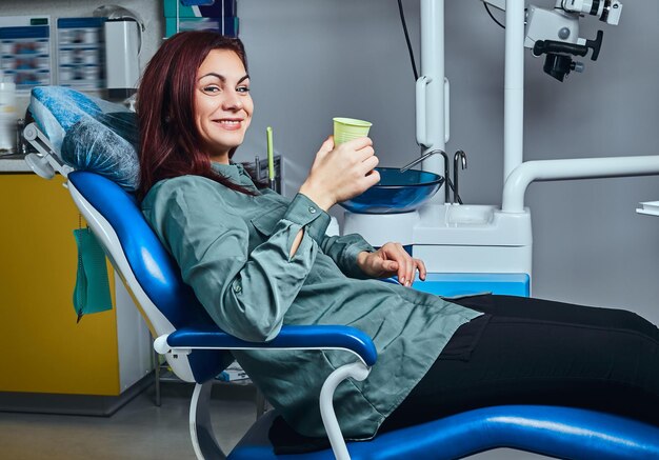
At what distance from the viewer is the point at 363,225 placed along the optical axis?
2.40 metres

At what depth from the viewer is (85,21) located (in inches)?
123

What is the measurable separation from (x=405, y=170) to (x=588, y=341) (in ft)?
3.63

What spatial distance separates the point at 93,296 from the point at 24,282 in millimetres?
1360

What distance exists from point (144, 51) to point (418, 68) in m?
1.02

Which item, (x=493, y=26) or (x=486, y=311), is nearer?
(x=486, y=311)

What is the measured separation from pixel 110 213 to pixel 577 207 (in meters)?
2.10

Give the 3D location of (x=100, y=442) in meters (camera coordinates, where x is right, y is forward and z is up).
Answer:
(-0.71, 2.64, -0.66)

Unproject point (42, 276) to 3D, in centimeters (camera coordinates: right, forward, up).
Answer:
(-94, 280, -15)

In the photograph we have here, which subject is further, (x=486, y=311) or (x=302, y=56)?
(x=302, y=56)

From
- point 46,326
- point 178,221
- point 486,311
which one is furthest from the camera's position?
point 46,326

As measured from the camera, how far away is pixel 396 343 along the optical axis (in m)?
1.44

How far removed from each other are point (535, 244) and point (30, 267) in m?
1.77

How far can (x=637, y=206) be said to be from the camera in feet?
9.95

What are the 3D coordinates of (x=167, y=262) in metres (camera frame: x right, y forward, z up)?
(-0.27, 1.40, -0.05)

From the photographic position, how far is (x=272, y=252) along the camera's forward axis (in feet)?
4.21

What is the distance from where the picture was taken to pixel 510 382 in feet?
4.51

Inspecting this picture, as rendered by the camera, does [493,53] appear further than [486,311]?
Yes

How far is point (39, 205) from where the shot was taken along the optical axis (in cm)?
278

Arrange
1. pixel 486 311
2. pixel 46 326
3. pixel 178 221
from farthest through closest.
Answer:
pixel 46 326 → pixel 486 311 → pixel 178 221

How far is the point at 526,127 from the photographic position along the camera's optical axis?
3.06 metres

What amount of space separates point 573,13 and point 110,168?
1652mm

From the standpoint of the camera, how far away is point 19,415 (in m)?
2.90
